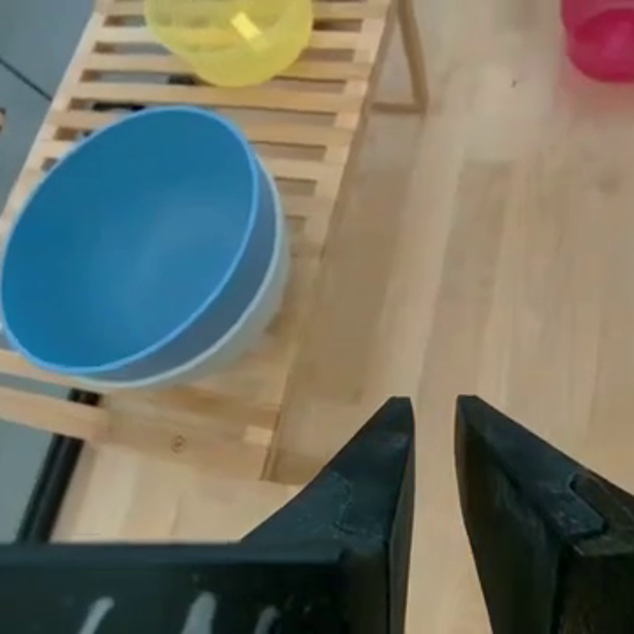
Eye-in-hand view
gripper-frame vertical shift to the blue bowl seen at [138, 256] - down: 2.2 cm
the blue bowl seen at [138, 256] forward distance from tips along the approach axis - 23.2 cm
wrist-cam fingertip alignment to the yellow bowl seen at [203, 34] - left: 14.4 cm, up: 11.1 cm
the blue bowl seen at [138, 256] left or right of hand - left
